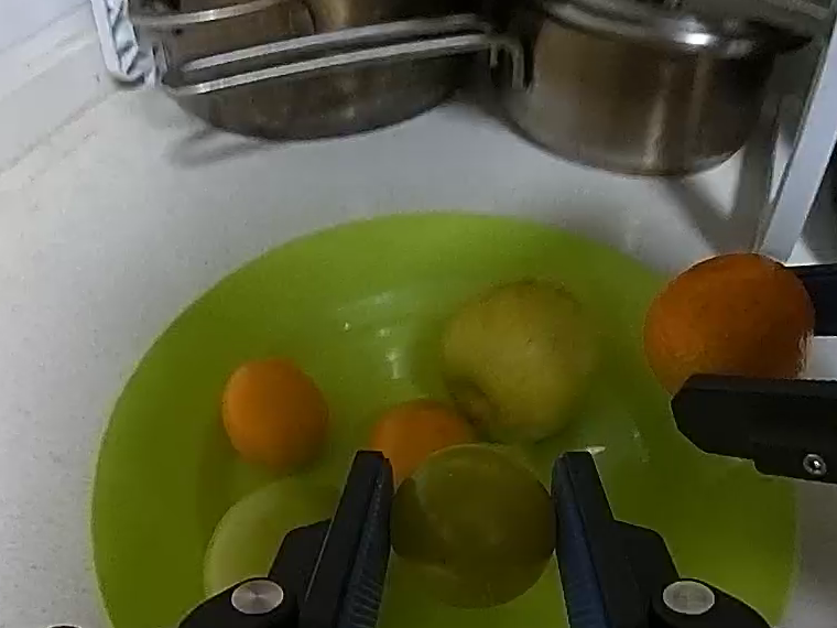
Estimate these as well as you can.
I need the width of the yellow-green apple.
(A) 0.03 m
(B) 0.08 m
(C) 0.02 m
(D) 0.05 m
D

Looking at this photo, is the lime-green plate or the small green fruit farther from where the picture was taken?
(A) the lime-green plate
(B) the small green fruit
A

